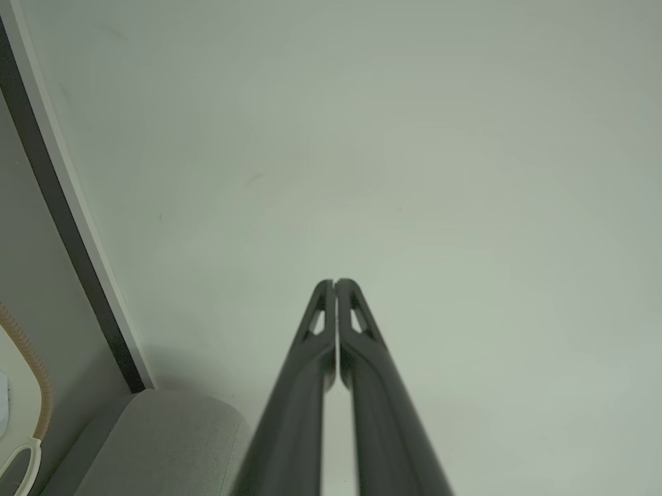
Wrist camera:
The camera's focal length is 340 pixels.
real distance the seat at x=175, y=441 to the surface at x=363, y=44: 71.5cm
Distance (the surface at x=626, y=396, the surface at x=616, y=109): 70.5cm
the surface at x=623, y=474 distance from the surface at x=378, y=273: 107.0cm
the surface at x=70, y=259 distance from the surface at x=630, y=277: 107.6cm
the seat at x=175, y=441 depth estimate: 58.1cm
